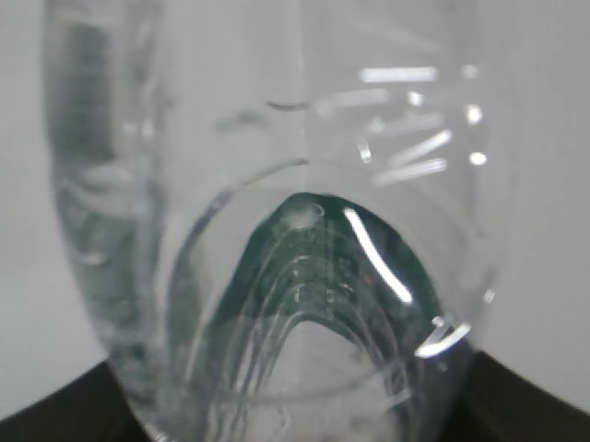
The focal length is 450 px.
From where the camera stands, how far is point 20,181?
222 millimetres

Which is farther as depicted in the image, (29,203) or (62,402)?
(29,203)

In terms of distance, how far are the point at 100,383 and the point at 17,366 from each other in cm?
20.5

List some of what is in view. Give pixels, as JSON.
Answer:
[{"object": "clear bottle", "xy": [277, 231]}]

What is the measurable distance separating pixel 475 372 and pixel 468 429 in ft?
0.045

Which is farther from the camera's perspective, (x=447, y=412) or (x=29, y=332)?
(x=29, y=332)

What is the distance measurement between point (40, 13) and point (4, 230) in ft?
0.349

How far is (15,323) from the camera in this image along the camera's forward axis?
230 mm

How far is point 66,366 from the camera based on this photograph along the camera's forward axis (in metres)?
0.277

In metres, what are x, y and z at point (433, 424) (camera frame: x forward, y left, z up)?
(0.082, -0.025, -0.040)

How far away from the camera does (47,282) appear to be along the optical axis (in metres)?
0.251

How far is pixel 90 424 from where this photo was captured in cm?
6.2

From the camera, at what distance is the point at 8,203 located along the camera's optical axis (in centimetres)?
21.6

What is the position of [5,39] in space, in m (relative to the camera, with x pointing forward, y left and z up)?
(0.203, 0.130, 0.074)

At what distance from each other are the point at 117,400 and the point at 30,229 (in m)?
0.198

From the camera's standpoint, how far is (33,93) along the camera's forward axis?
223mm

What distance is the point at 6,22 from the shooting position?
20.3cm
